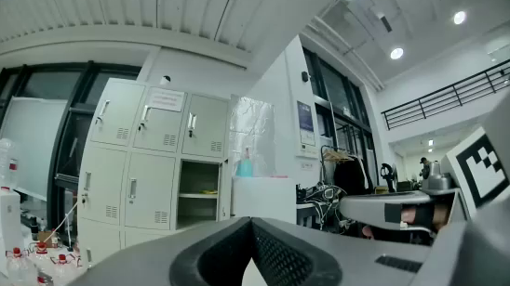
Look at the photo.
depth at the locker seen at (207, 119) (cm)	100
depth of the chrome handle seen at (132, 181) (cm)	70
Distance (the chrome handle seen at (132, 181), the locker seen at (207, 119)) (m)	0.66
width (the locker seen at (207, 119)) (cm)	28
